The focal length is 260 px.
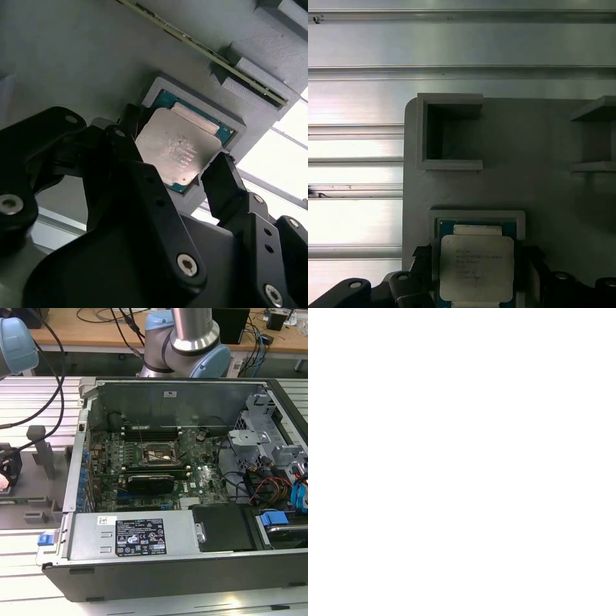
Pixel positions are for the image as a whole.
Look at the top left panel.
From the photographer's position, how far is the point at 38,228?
0.218 metres

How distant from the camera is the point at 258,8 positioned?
11.8 cm

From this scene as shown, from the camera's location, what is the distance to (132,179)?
0.084 m

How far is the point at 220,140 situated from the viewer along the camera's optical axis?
14.3 centimetres

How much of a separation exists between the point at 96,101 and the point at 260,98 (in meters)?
0.088

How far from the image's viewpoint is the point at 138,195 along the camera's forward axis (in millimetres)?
78

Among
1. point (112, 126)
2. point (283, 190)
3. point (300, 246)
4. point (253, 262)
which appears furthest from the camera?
point (283, 190)

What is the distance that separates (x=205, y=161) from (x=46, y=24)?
111 millimetres

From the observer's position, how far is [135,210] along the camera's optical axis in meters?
0.077

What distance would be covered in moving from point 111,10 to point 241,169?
0.126 metres

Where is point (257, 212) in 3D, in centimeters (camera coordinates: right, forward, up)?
(4.3, 10.5, -2.4)

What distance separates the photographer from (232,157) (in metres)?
0.146

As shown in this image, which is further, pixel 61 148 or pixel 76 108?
pixel 76 108

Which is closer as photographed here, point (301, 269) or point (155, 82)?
point (301, 269)

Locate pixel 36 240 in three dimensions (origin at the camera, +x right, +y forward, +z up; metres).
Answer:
(-0.103, 0.226, -0.076)

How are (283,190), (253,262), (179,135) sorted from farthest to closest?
(283,190)
(179,135)
(253,262)

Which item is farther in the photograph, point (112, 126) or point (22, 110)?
point (22, 110)

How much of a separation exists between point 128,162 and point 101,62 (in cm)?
7.0

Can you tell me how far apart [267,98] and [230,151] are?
38mm

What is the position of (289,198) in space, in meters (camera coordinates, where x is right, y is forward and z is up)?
(0.103, 0.190, -0.034)

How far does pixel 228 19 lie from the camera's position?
4.76 inches

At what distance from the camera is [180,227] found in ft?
0.240

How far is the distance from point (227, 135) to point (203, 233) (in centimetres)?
7.3
